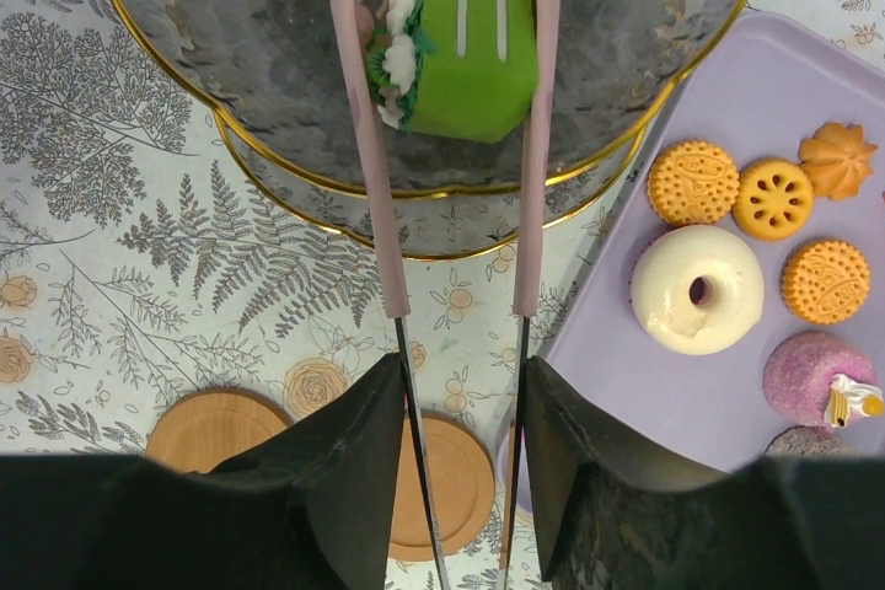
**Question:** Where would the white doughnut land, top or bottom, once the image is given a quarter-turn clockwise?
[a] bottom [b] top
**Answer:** a

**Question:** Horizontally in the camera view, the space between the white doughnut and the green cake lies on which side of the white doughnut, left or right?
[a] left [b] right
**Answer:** a

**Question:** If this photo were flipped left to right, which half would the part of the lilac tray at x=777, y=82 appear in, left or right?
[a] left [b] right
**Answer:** a

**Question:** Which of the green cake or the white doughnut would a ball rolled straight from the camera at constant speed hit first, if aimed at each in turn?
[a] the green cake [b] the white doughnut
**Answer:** a

